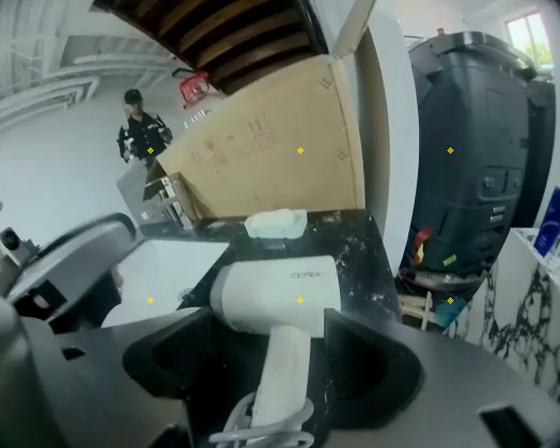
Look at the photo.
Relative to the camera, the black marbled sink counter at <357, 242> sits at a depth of 26 cm.
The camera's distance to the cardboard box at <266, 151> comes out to 31 cm.
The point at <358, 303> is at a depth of 16 cm.
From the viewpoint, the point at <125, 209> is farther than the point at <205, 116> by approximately 63 cm.
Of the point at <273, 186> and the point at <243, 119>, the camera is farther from the point at <273, 186>.
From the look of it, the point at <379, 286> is 18 cm from the camera.
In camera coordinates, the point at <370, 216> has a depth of 31 cm.
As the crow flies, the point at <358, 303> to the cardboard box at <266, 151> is 30 cm.
